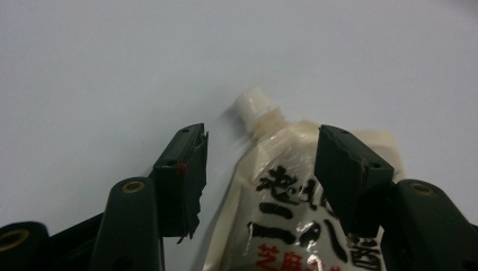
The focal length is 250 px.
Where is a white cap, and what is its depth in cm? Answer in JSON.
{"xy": [253, 104], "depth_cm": 13.7}
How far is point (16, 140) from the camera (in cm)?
13.0
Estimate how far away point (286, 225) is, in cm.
10.2
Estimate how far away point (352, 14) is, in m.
0.187
